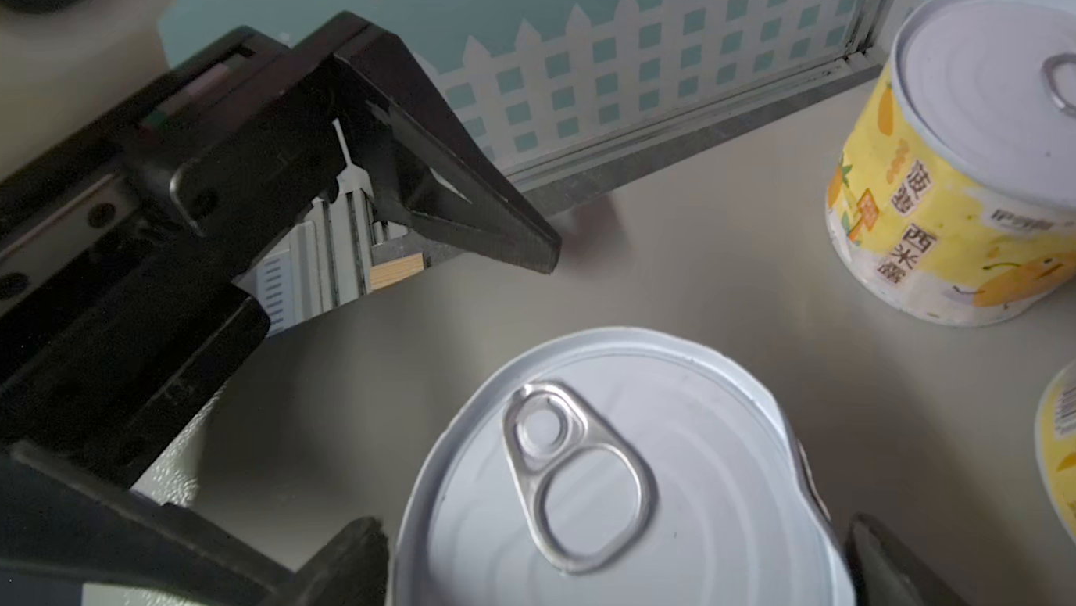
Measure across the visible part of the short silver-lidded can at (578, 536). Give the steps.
Physical size ≈ 7.5 cm
Opposite edges: (398, 536), (833, 536)
Size in pixels = 833 - 398 = 435 px
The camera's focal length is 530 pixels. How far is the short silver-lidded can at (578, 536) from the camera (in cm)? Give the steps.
Depth = focal length · physical size / size in pixels = 530 · 7.5 / 435 = 9.1 cm
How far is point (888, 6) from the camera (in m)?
0.720
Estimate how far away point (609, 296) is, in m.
0.180
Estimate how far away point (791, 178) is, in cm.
20.0
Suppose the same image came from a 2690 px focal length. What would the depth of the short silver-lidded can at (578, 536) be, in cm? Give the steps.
Depth = focal length · physical size / size in pixels = 2690 · 7.5 / 435 = 46.4 cm
